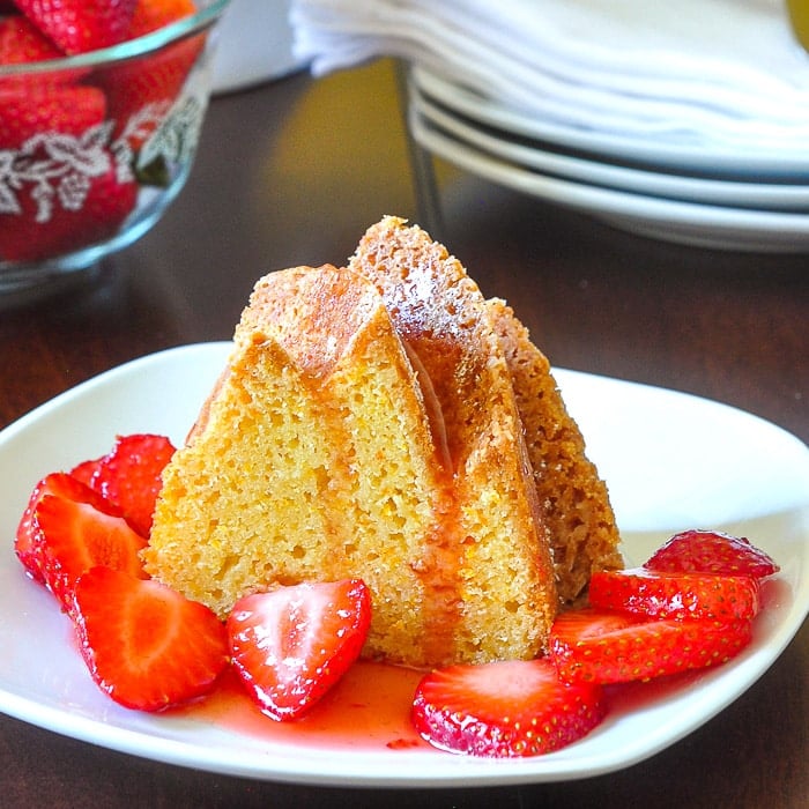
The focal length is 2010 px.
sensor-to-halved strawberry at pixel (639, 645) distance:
37.4cm.
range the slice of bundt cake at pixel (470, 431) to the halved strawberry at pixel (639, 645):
5.7cm.
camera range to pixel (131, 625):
39.0cm.
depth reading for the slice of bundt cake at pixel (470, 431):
40.3cm.
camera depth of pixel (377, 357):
39.1cm.
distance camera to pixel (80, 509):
42.8cm.
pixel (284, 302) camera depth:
42.6cm.
